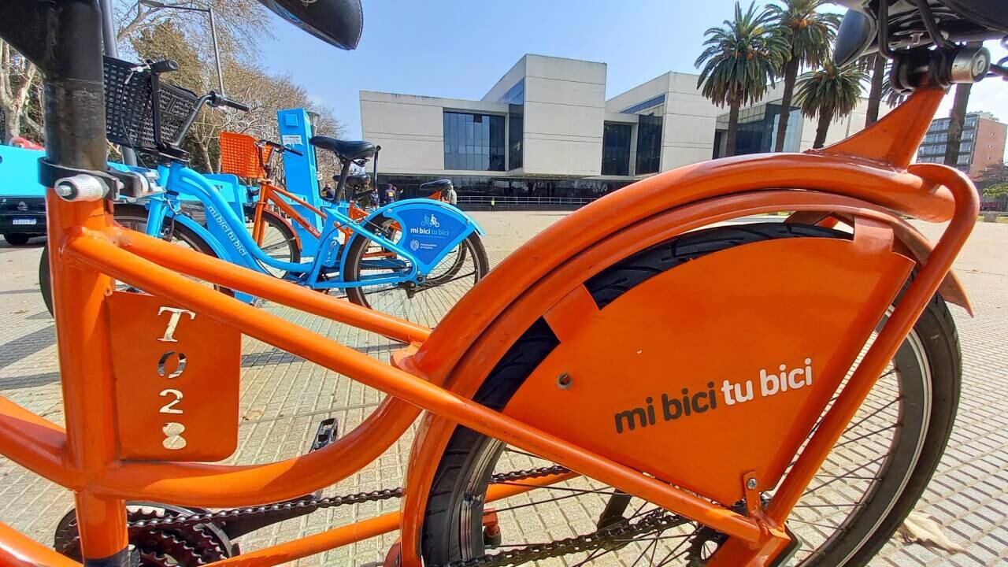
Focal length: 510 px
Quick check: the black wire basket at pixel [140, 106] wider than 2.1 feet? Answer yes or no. no
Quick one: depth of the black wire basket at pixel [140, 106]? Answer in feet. 5.6
